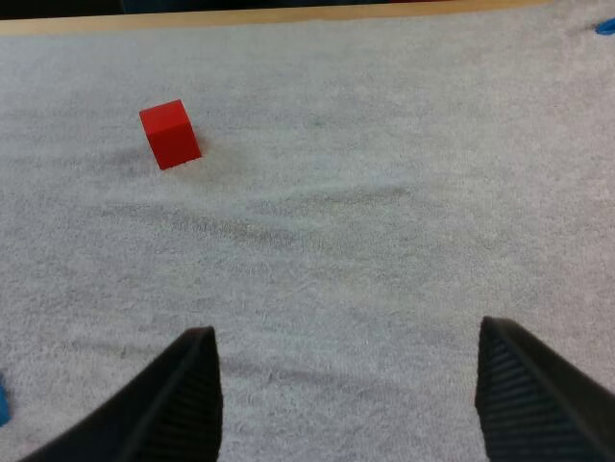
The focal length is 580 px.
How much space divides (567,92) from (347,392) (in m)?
0.345

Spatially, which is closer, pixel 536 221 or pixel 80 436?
pixel 80 436

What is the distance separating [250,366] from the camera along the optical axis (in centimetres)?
37.1

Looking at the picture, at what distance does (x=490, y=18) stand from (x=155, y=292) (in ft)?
1.493

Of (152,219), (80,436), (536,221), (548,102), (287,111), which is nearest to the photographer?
(80,436)

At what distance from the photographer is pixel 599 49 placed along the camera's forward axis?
55.8 cm

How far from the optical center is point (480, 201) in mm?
443

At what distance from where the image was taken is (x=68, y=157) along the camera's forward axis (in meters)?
0.562

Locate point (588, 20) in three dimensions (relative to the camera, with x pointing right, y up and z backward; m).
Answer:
(0.277, 0.222, -0.596)

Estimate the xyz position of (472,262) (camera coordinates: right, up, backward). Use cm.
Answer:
(10.9, -1.5, -40.4)

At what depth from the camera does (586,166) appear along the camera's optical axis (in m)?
0.453

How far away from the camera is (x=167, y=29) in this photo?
0.724 metres

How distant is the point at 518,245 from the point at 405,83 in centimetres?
22.9

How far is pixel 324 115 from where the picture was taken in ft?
1.806

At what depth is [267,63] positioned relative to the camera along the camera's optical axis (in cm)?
63.5

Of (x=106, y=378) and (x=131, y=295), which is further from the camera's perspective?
(x=131, y=295)

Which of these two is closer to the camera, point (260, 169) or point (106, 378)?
point (106, 378)

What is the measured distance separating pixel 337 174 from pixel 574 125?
0.199 metres

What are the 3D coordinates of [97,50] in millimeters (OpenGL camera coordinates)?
(-261, 228, -710)

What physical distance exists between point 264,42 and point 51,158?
10.39 inches

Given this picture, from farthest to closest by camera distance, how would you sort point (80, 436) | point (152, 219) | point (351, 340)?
point (152, 219) > point (351, 340) > point (80, 436)

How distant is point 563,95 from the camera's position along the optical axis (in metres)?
0.518

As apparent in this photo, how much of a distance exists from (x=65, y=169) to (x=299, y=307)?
0.951 ft
